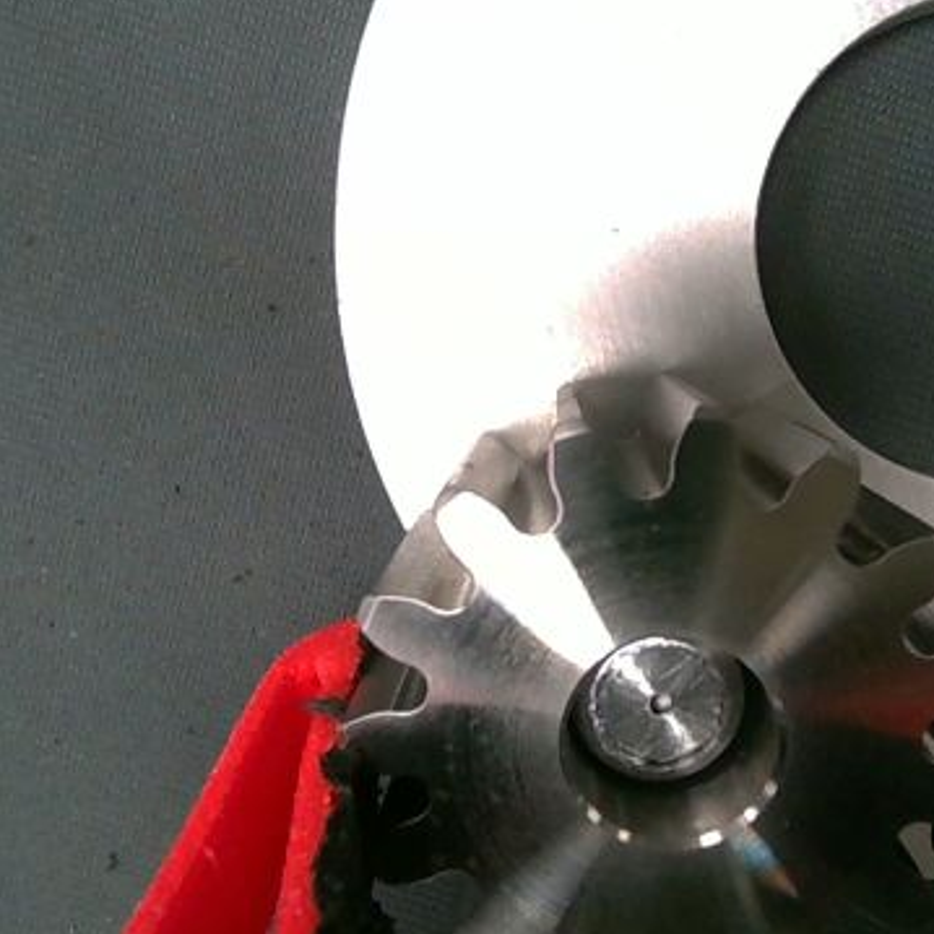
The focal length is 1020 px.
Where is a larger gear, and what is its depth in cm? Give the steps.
Location: (672, 742)
Opposite edges: (414, 527), (910, 915)
Apparent size = √((910 - 414)² + (915 - 527)²) = 630 px
Real size ≈ 4.9 cm
Depth = focal length × real size / apparent size = 1020 × 4.9 / 630 = 7.9 cm
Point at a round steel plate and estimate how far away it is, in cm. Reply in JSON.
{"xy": [537, 214], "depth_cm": 10.7}
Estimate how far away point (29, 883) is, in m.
0.12
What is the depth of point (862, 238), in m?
0.11
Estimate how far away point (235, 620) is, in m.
0.12
